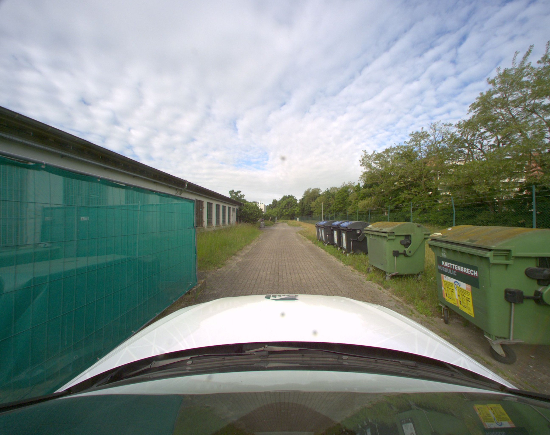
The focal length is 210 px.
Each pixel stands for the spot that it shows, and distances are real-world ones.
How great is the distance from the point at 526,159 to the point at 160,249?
25.2 m

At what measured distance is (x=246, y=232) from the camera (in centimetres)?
1636

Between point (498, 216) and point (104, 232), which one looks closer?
point (104, 232)

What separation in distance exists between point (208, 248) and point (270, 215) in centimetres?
5632

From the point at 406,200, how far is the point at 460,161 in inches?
377

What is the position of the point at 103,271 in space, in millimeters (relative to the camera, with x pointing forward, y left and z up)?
(2082, 1774, -555)

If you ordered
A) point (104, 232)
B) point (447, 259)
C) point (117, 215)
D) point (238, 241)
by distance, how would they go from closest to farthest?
point (104, 232), point (117, 215), point (447, 259), point (238, 241)

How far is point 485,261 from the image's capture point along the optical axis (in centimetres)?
223

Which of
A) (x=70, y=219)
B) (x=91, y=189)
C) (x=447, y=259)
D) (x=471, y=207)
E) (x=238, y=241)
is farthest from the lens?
(x=471, y=207)

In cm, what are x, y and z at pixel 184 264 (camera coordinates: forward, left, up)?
(394, 180, -91)

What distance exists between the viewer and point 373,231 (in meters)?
5.30

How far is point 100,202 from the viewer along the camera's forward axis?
81.7 inches

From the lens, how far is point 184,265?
396 cm

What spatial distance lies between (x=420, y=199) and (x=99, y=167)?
3682cm

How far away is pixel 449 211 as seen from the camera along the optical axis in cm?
2464

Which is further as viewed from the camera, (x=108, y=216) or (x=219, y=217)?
(x=219, y=217)

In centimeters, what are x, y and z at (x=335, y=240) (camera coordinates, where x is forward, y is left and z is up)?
(1027, -281, -121)

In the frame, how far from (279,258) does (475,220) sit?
2500 centimetres

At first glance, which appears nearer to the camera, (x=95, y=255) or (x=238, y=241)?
(x=95, y=255)

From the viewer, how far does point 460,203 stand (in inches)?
906

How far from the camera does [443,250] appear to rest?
2939 mm

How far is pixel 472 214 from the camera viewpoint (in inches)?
907

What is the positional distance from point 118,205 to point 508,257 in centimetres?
432
